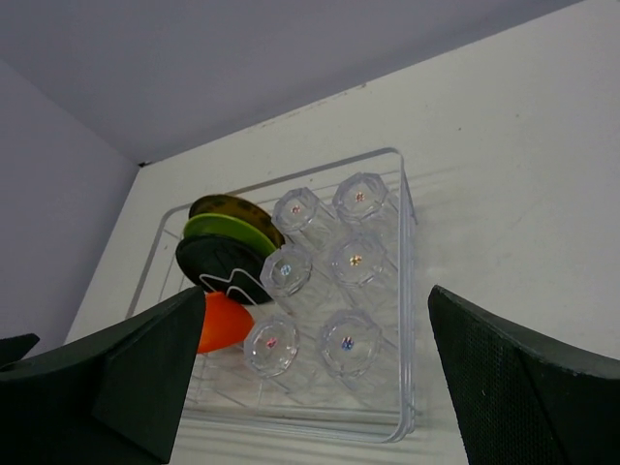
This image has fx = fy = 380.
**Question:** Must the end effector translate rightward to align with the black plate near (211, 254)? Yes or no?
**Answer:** no

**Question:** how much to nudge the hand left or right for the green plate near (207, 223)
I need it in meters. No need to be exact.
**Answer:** 0.14 meters left

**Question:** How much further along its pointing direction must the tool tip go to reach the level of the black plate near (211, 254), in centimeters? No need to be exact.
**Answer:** 22 centimeters

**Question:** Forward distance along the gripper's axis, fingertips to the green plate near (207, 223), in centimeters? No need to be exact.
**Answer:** 25 centimeters

